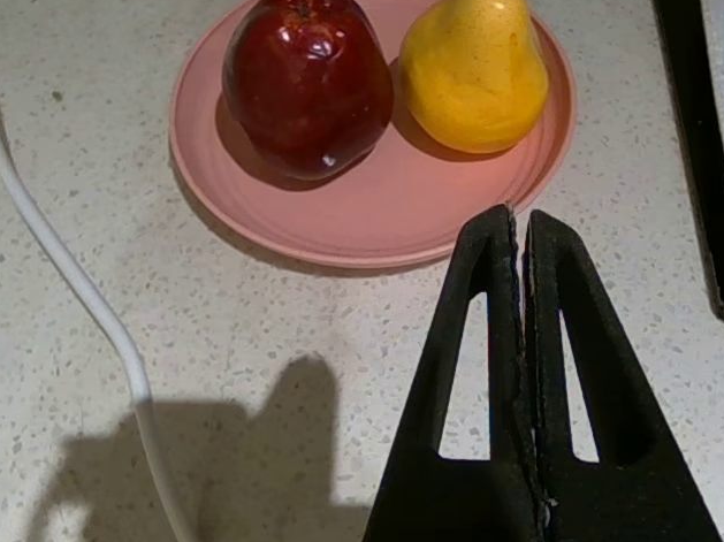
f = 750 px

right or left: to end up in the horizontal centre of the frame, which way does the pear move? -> Left
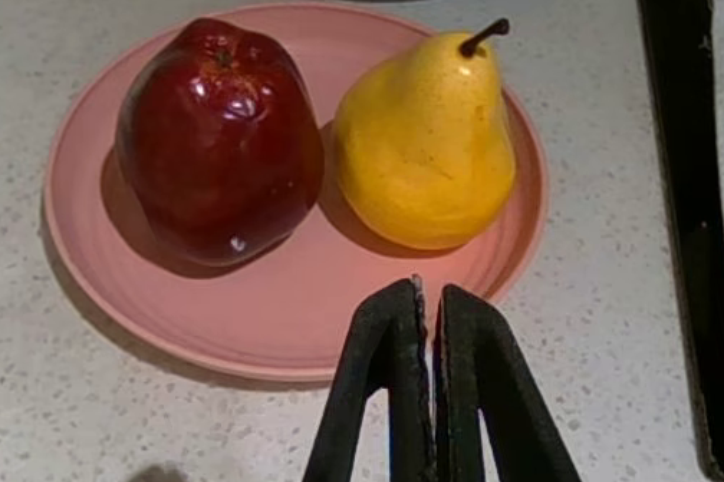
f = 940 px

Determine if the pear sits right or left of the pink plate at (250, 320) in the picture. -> Right
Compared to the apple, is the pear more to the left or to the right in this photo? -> Right
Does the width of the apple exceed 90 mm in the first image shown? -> No
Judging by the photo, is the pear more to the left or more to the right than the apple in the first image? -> Right
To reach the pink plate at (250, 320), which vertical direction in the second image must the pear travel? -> Down
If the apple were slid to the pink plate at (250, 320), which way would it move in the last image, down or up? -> Down
